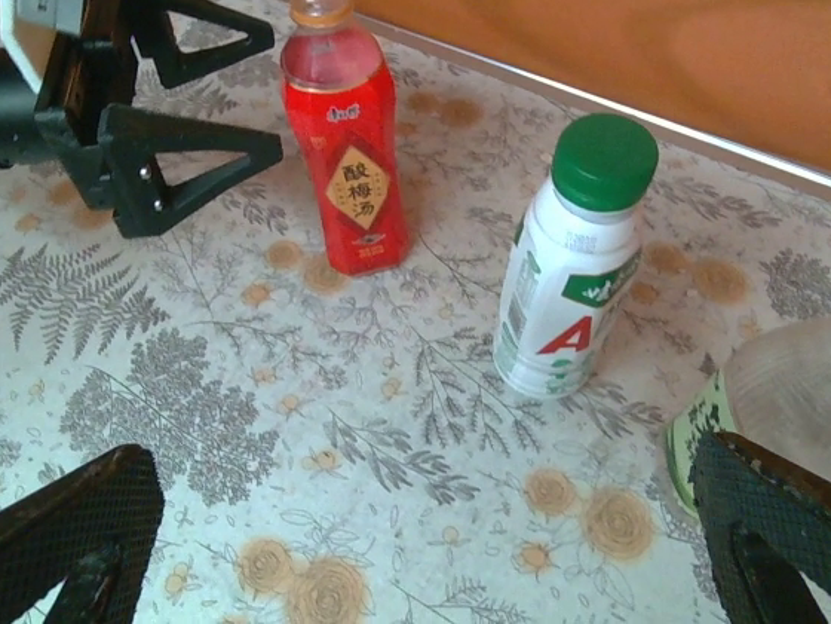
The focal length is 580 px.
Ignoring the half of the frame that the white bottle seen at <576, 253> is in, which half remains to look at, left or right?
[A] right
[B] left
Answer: [B]
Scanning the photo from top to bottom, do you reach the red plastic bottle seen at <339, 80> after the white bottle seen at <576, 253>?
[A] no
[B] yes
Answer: [A]
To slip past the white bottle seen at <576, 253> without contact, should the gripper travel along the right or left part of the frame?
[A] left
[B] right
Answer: [A]
